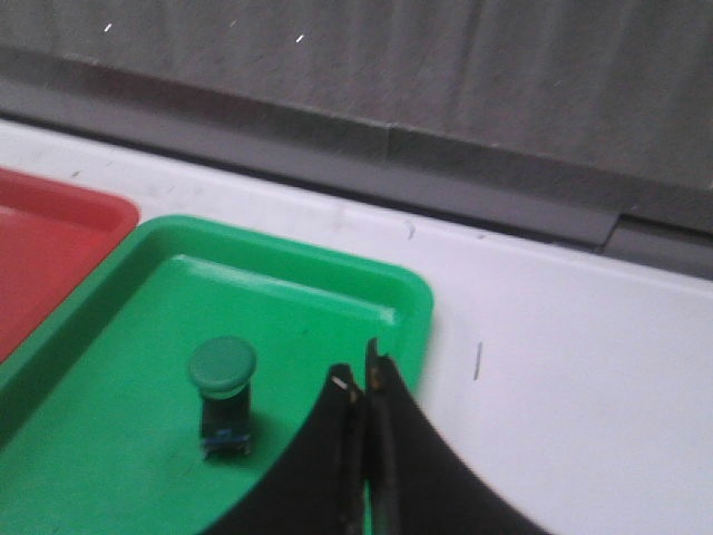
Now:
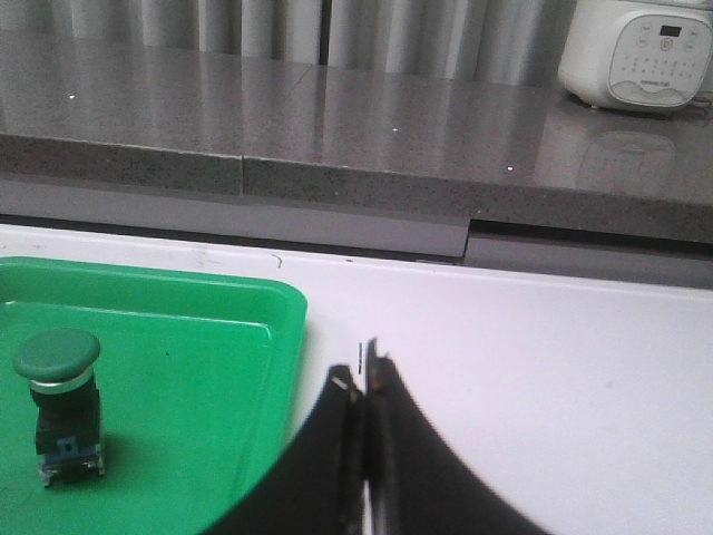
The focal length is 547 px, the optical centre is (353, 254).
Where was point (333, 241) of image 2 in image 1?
[469, 212]
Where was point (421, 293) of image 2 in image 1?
[552, 288]
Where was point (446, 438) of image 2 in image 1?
[551, 468]
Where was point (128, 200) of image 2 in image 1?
[277, 151]
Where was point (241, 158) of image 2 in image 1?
[388, 127]
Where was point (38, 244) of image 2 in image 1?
[198, 187]
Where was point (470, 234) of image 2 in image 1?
[617, 225]
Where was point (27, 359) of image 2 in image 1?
[198, 367]
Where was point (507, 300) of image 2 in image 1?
[646, 308]
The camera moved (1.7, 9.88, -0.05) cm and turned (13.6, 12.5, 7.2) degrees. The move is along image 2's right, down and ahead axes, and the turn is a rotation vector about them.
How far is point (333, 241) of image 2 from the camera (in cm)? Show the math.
Same point in image 1: (469, 212)
Lens distortion: small
Corrected for the turn = (469, 212) rotated by (-13.6, -12.5, -7.2) degrees = (350, 336)
Shift in y = 336 − 241 = 95 px
Pixels from centre = 336 − 254 = 82 px
Depth = (focal length × move down − pixels from centre × move ahead) / shift = (547 × 9.88 − 82 × (-0.05)) / 95 = (5404.36 − (-4.1)) / 95 = 5408.46 / 95 = 56.9 cm
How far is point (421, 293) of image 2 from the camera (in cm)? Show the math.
Same point in image 1: (552, 288)
Lens distortion: small
Corrected for the turn = (552, 288) rotated by (-13.6, -12.5, -7.2) degrees = (440, 399)
Shift in y = 399 − 293 = 106 px
Pixels from centre = 399 − 254 = 145 px
Depth = (focal length × move down − pixels from centre × move ahead) / shift = (547 × 9.88 − 145 × (-0.05)) / 106 = (5404.36 − (-7.25)) / 106 = 5411.61 / 106 = 51.1 cm
